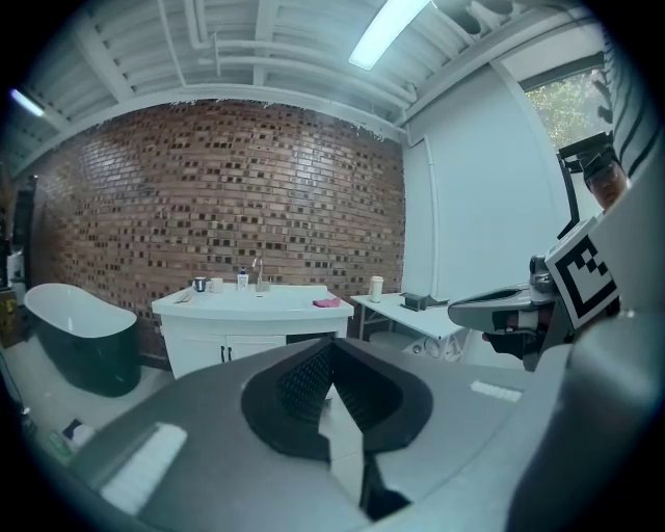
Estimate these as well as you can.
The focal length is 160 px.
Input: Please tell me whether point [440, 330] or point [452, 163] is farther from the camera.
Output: point [452, 163]
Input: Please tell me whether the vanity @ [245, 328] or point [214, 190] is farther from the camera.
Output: point [214, 190]
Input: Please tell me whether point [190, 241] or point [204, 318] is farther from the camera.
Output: point [190, 241]
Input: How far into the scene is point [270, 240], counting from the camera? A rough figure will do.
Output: roughly 44 inches
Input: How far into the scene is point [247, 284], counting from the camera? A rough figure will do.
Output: roughly 39 inches
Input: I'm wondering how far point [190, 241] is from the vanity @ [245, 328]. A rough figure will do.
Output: roughly 32 inches
